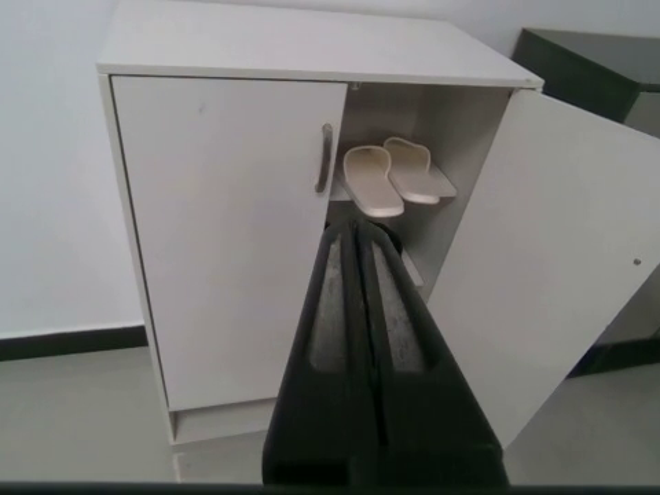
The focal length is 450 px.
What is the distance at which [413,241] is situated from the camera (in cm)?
82.2

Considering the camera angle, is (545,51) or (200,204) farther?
(545,51)

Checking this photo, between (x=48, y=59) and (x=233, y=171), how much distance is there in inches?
13.42

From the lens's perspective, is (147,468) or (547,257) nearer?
(547,257)

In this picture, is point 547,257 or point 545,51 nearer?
point 547,257

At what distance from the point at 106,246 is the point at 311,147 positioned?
1.642 ft

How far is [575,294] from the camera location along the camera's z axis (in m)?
0.561

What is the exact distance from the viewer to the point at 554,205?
0.540 m

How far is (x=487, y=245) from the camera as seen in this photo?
627mm

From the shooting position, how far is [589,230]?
52.2 cm

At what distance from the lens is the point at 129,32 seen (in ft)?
1.489

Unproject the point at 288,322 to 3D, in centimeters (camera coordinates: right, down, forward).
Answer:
(-6.3, 11.0, 66.3)

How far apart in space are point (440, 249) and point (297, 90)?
389 millimetres

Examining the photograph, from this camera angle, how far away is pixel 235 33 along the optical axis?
0.493m

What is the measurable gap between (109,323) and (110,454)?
25.2cm

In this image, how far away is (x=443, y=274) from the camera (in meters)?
0.699

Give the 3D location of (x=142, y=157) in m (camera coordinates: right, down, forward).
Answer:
(-0.183, -0.087, 0.434)

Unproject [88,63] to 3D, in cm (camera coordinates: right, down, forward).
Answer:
(-32.6, -24.7, 60.1)

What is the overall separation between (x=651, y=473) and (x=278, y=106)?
1072mm

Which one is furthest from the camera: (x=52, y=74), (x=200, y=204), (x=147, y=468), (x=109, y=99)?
(x=147, y=468)

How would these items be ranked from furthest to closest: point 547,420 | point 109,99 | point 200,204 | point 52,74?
1. point 547,420
2. point 52,74
3. point 200,204
4. point 109,99

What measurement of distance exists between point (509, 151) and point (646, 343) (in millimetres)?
830

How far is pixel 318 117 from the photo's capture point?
0.465 m
